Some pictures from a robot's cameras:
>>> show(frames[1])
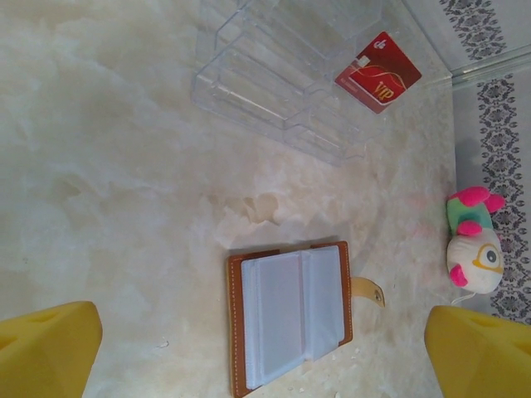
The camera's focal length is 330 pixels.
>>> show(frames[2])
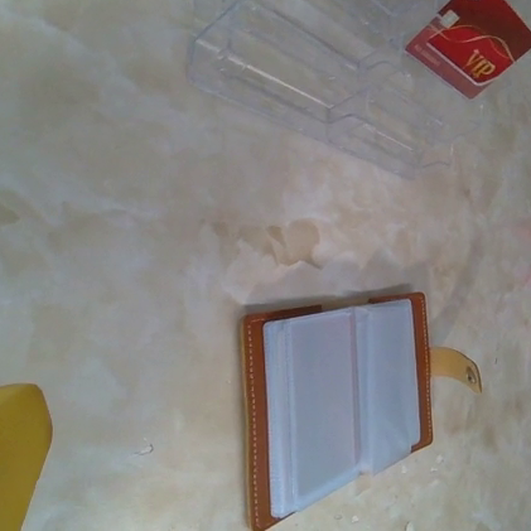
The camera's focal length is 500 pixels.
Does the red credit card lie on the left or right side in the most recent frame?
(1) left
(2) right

2

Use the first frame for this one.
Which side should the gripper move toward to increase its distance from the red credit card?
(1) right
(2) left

2

